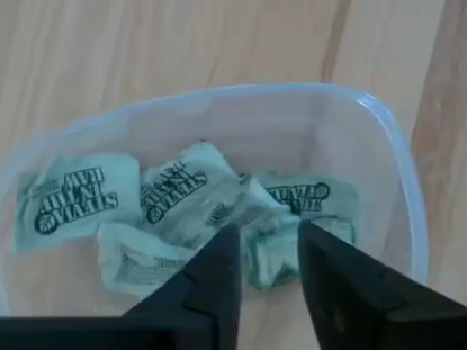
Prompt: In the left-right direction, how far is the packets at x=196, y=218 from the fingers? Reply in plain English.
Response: Taken left-right from the claw, the packets at x=196, y=218 is located 24 mm left.

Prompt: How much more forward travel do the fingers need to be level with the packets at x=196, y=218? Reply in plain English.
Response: Measured along the approach axis, the fingertips are short of the packets at x=196, y=218 by 31 mm.

